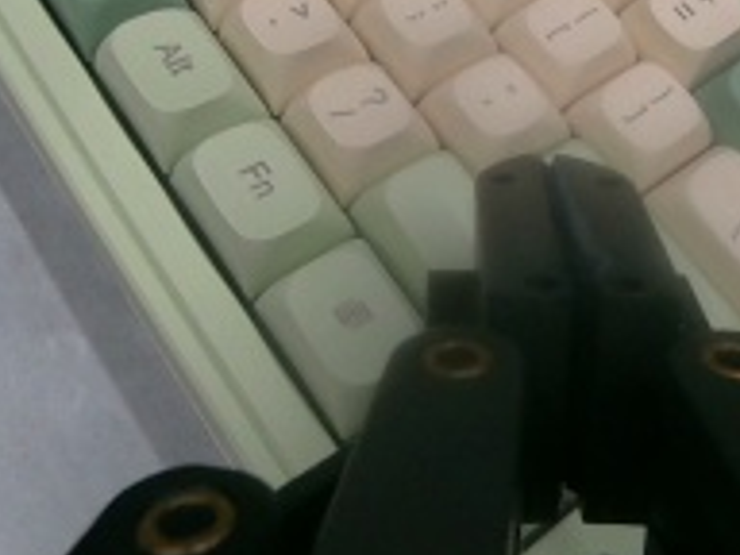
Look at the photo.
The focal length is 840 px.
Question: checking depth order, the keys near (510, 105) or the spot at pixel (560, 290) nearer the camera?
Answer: The spot at pixel (560, 290)

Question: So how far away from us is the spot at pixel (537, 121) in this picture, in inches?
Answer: 4.9 in

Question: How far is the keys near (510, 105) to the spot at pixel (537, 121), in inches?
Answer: 0.2 in

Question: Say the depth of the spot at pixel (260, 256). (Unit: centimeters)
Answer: 11.6 cm

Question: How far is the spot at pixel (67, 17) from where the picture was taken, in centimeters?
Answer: 13.3 cm

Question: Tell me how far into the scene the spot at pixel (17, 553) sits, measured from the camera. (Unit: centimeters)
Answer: 12.6 cm

